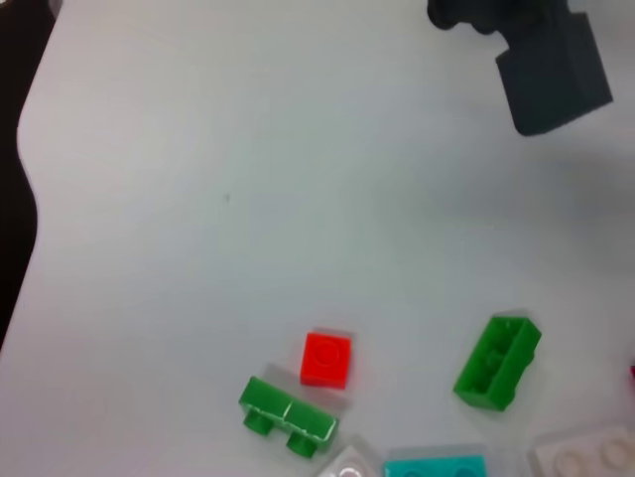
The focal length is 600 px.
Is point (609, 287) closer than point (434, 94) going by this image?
Yes

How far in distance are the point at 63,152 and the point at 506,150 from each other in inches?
7.22

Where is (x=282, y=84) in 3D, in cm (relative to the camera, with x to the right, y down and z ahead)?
(-1.8, -7.0, 26.8)

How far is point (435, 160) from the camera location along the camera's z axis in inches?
9.80

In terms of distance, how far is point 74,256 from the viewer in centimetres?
22.9

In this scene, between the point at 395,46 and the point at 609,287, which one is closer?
the point at 609,287

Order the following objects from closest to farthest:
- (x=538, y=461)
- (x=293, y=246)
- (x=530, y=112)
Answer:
(x=530, y=112)
(x=538, y=461)
(x=293, y=246)

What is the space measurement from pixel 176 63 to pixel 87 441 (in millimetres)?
164

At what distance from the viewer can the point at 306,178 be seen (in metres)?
0.245

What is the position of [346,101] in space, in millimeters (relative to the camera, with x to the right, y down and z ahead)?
(10, -61, 263)

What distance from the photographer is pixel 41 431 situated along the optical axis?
0.654 ft

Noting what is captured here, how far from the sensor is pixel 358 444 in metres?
0.197

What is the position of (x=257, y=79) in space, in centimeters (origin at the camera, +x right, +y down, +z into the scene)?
(-3.0, -7.3, 26.9)

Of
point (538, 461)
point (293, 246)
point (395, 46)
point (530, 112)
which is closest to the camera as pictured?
point (530, 112)

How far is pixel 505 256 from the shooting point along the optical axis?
229mm

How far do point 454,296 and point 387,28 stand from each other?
5.34 inches

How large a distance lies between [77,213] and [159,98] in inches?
2.46

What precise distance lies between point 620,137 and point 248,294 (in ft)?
0.549

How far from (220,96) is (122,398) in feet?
0.436

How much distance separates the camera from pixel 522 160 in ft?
0.816

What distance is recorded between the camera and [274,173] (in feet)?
0.808

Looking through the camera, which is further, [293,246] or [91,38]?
[91,38]

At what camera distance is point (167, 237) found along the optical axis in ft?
0.763
